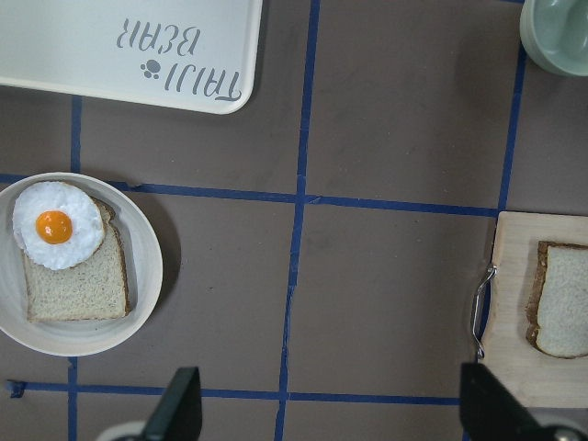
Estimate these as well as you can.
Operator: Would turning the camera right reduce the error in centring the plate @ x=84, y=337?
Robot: No
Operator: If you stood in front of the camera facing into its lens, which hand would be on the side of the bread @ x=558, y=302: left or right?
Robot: Left
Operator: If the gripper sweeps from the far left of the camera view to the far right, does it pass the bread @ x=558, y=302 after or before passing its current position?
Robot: After
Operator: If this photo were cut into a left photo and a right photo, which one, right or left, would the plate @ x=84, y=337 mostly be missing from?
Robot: Right
